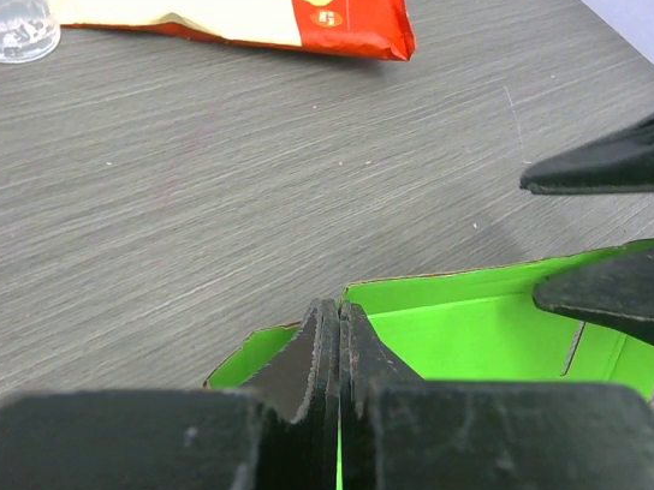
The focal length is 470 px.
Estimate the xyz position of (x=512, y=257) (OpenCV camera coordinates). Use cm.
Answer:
(13.3, 0.9, 33.1)

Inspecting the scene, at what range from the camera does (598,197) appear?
1.263 feet

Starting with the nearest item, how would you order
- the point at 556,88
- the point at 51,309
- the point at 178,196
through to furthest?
the point at 51,309 < the point at 178,196 < the point at 556,88

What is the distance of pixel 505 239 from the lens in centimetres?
33.8

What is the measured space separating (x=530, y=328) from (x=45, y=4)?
0.37 metres

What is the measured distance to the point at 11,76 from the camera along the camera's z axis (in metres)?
0.32

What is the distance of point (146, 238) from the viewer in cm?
28.1

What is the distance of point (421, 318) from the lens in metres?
0.17

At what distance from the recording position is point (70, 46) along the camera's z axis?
0.35m

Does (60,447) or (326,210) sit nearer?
(60,447)

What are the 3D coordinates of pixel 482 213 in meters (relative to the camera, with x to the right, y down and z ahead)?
(0.116, -0.024, 0.347)

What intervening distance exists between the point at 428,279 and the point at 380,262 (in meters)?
0.14

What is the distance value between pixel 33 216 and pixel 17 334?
0.234ft

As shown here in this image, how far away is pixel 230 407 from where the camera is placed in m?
0.03

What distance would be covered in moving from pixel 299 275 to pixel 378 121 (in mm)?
156

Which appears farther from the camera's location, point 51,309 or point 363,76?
point 363,76

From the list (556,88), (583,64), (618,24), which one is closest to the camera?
(556,88)

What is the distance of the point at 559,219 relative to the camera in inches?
14.22

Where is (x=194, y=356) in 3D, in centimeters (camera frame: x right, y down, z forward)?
(-7.0, 5.9, 25.1)

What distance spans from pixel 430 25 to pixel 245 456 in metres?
0.50

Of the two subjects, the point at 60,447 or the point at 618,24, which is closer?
the point at 60,447

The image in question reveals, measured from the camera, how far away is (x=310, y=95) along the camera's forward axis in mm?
375

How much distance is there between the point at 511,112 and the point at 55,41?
36.7 centimetres
